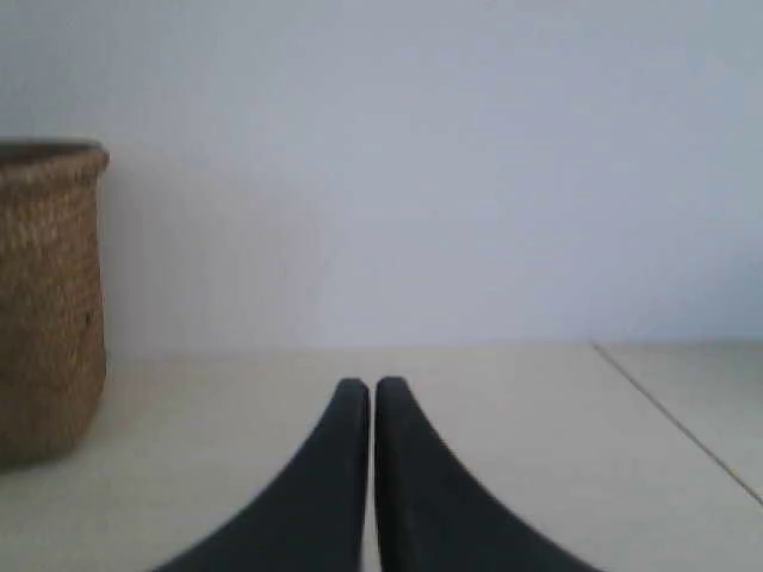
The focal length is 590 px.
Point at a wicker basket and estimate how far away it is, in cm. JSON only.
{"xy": [48, 299], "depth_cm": 47.3}
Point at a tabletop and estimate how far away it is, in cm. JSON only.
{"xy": [680, 417], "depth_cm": 57.4}
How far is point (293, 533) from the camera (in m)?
0.065
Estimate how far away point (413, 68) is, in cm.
59.9
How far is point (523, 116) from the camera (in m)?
0.627
